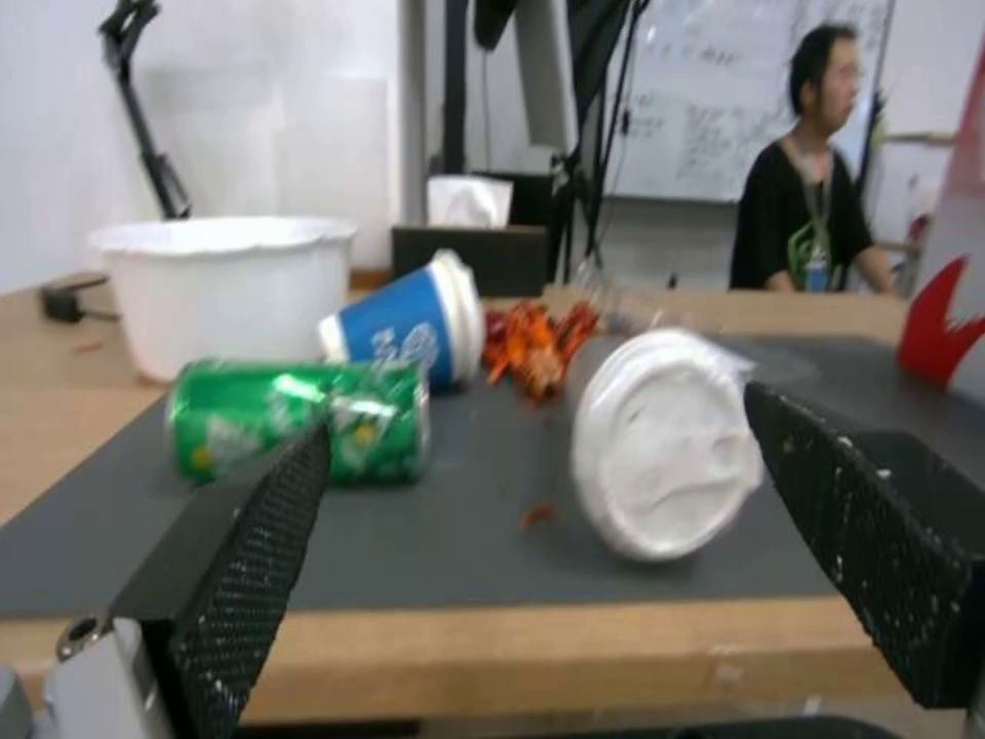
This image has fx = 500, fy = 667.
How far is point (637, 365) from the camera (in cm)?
23.1
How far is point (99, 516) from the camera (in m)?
0.270
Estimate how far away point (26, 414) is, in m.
0.372
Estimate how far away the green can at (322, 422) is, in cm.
27.8
